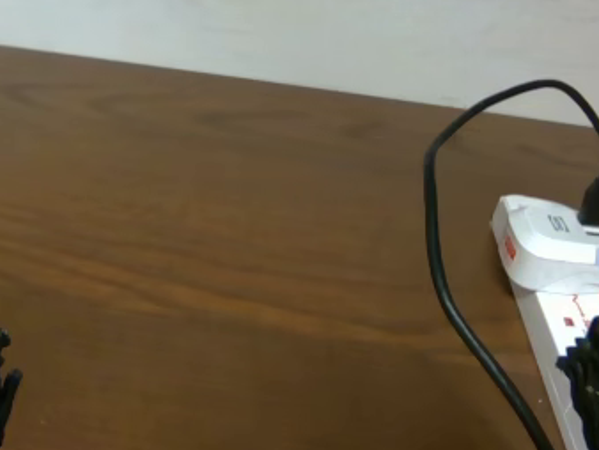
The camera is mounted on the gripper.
(1) Project the fingertip-to-black plug seen at <598, 204> vector onto the approach axis: how long is it? Give it in inches. Roughly is fine.
Solution: 9
(2) Figure out whether the black plug seen at <598, 204> lies left or right of the hand.
Solution: right
